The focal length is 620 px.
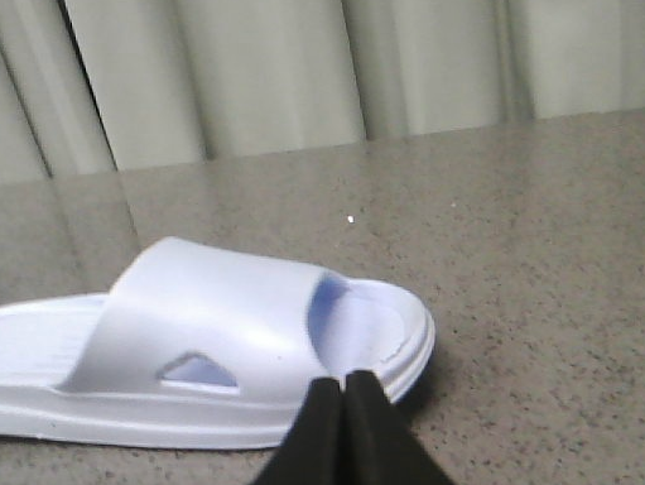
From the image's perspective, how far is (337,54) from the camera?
1.938 ft

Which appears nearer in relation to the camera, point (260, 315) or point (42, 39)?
point (260, 315)

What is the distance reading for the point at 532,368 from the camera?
0.253 m

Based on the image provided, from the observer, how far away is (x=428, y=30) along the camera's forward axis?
573 millimetres

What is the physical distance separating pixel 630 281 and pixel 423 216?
0.492 feet

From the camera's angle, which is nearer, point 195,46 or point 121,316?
point 121,316

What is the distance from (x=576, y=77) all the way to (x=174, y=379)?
0.489 metres

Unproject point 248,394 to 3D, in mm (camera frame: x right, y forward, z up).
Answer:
(-27, 228, -56)

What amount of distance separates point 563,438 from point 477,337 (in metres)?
0.071

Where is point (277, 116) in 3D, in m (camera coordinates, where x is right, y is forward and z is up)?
(-0.046, 0.628, 0.127)

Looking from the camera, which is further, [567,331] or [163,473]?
[567,331]

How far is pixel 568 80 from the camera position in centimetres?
57.4

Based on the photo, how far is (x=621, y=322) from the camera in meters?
0.271

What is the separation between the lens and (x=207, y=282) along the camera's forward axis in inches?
9.86

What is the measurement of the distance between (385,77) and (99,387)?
44.8 centimetres

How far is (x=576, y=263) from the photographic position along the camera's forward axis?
0.328 metres

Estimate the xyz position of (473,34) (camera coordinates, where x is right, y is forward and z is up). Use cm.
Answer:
(13.9, 57.0, 19.1)

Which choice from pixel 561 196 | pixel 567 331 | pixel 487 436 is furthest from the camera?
pixel 561 196

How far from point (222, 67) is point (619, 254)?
0.424 metres

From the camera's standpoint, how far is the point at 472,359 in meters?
0.265

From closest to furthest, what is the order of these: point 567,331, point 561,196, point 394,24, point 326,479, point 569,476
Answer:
point 326,479 < point 569,476 < point 567,331 < point 561,196 < point 394,24

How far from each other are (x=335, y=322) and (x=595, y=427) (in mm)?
113

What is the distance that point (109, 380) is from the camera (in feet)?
0.784
